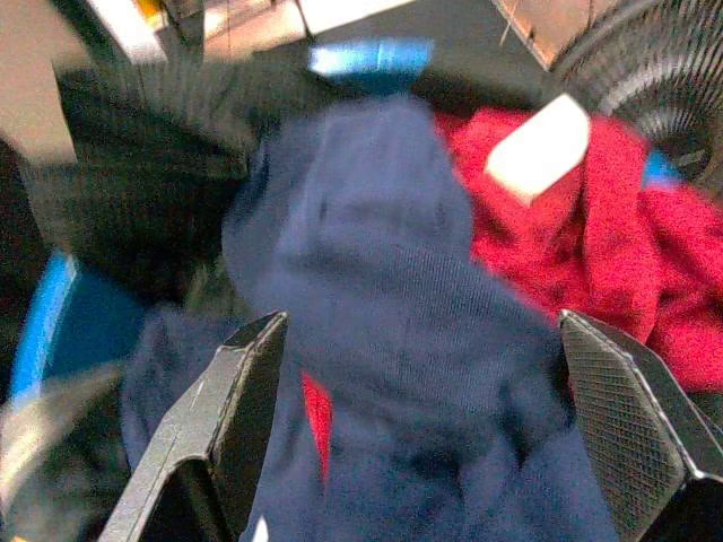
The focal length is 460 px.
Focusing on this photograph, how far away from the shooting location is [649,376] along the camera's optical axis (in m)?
0.08

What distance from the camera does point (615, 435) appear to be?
8.6 centimetres

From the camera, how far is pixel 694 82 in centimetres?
43.0

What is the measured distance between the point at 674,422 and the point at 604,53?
1.446 ft

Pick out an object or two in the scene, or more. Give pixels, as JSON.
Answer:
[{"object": "navy garment", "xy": [384, 294]}]

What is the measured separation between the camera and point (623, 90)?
436 mm

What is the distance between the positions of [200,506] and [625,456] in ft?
0.24

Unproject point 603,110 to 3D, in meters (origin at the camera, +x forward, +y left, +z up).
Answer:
(0.448, -0.229, 0.155)

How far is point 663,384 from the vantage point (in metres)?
0.08

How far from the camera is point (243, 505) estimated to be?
0.08m

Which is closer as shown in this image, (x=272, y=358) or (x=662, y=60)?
(x=272, y=358)

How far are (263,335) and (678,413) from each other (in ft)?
0.24

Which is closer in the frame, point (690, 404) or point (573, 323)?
point (690, 404)

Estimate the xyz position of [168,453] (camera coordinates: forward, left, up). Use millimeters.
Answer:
(69, 29, -27)

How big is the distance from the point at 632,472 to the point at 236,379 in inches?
2.77

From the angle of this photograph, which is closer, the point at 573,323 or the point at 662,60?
the point at 573,323

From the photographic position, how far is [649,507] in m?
0.07

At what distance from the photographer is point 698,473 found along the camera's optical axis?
0.215 ft
